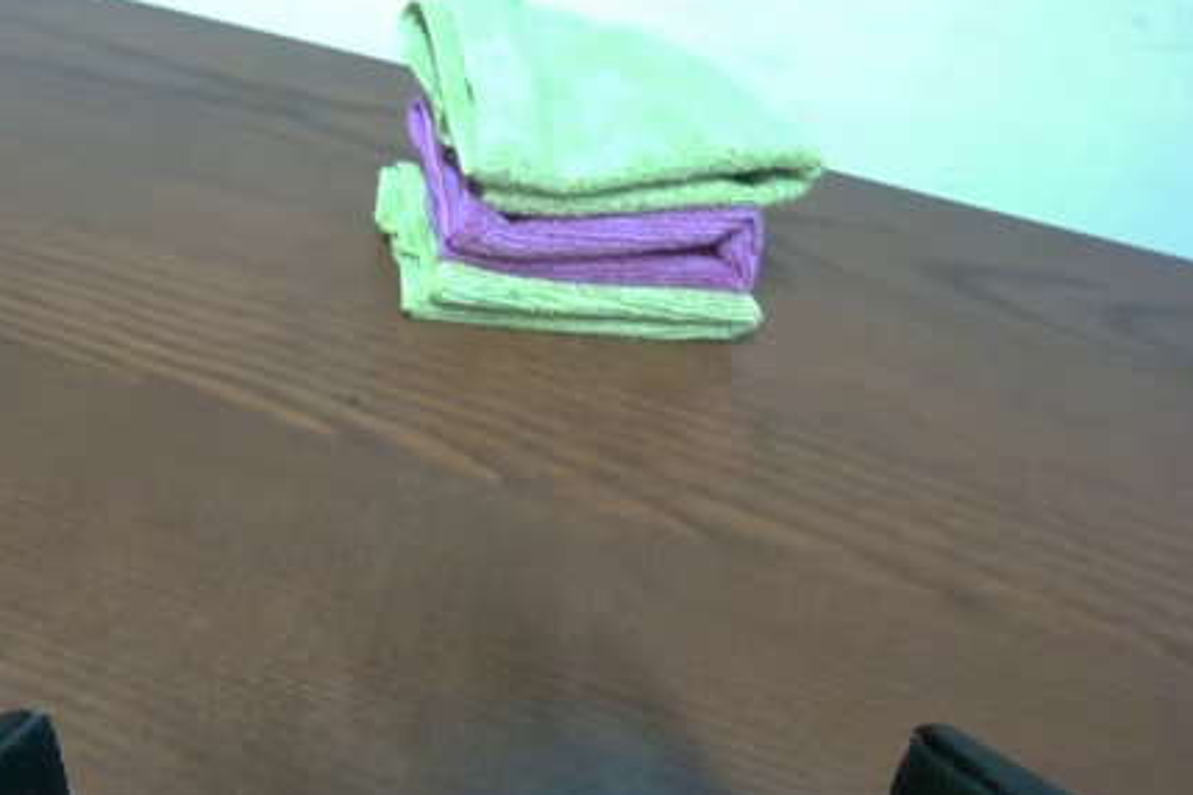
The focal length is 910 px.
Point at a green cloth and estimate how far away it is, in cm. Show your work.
Location: (596, 126)
Edge pixels: (412, 65), (789, 199)
Apparent size = sqrt((789 - 412)^2 + (199 - 65)^2) = 400 px
Physical size: about 16.2 cm
Depth = focal length * physical size / apparent size = 910 * 16.2 / 400 = 36.9 cm
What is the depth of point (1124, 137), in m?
0.534
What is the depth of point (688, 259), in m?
0.379
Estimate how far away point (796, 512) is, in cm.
33.6
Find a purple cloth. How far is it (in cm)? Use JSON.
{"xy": [691, 248], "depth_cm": 37.8}
